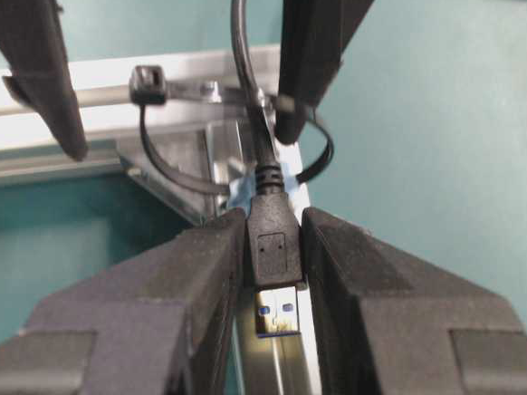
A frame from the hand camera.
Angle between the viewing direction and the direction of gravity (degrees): 23°
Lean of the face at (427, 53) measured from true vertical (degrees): 90°
